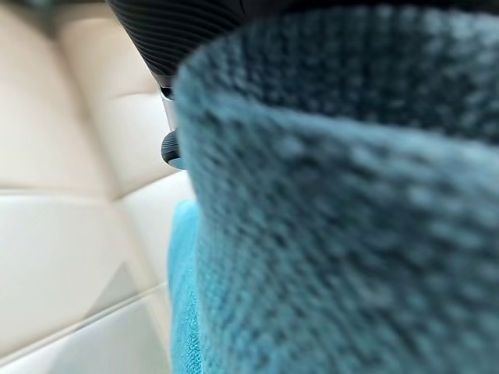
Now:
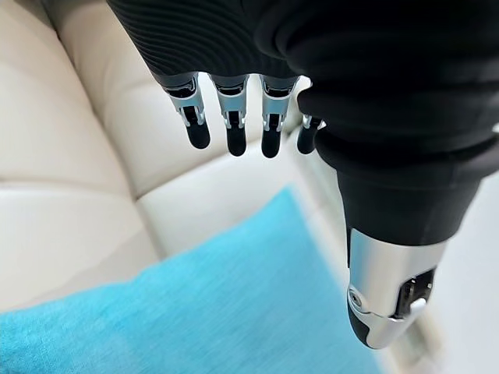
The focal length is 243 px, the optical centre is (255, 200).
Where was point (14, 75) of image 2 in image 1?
out of view
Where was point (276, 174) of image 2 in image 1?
hidden
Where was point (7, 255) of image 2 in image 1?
out of view
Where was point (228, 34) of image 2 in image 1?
on the gripper
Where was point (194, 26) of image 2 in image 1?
on the gripper
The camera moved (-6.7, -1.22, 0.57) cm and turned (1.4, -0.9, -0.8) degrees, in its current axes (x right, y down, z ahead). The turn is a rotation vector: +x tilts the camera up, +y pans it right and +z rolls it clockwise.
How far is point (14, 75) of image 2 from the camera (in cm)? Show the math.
Match in image 1: out of view, so can't triangulate
Depth by eye ~ 33.8 cm
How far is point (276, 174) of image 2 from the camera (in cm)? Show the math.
Match in image 1: hidden, so can't triangulate
Depth by eye ~ 50.0 cm
